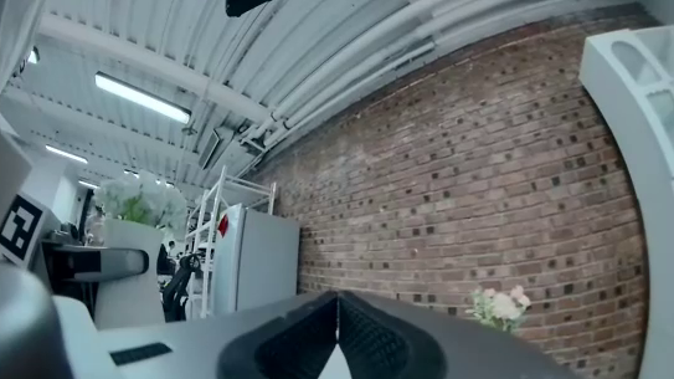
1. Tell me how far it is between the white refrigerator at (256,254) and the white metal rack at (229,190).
40.7 in
